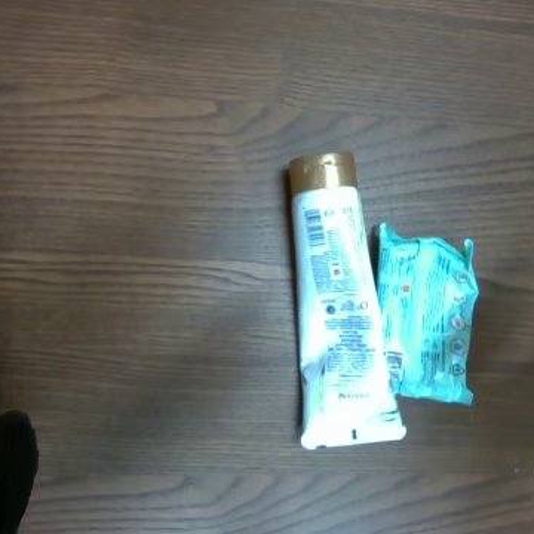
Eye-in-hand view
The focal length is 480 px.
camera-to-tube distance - 34 cm
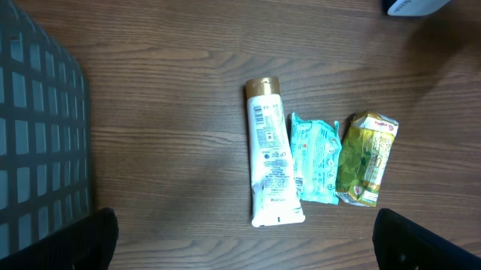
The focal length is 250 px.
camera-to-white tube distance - 34 cm
